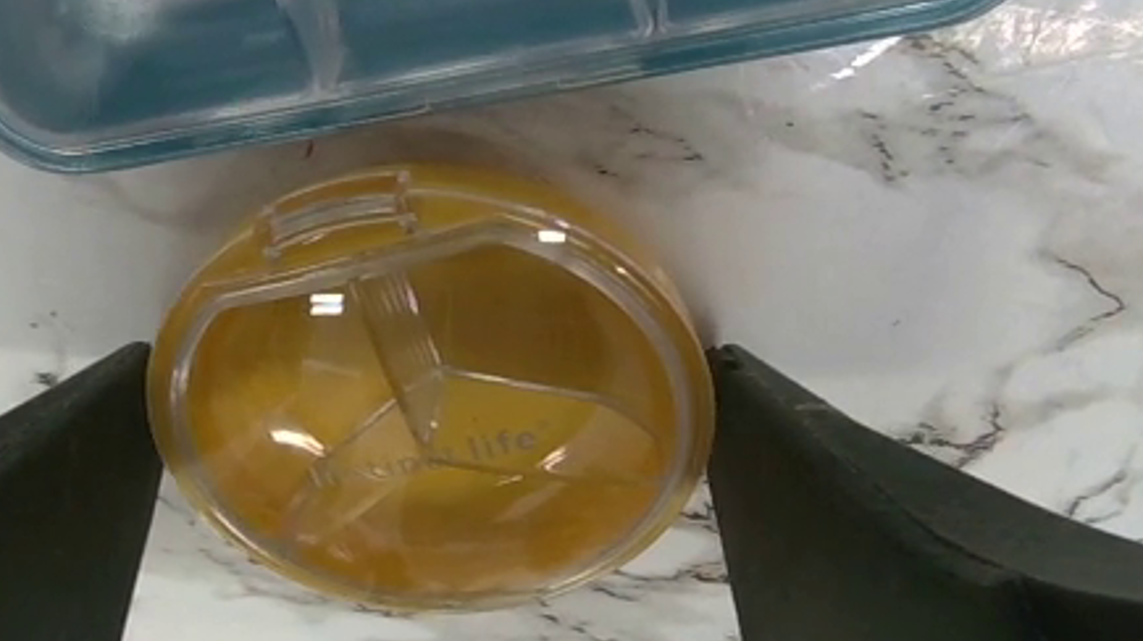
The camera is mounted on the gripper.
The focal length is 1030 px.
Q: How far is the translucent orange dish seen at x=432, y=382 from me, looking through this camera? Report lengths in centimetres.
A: 13.5 cm
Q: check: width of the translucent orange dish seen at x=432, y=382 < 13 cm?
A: yes
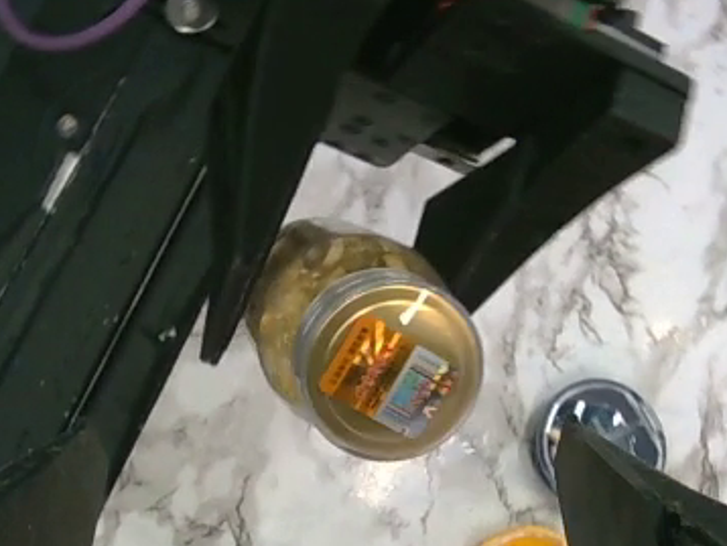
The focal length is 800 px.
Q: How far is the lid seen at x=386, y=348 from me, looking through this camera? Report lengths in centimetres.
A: 16.4 cm
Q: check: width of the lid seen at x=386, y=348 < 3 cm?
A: no
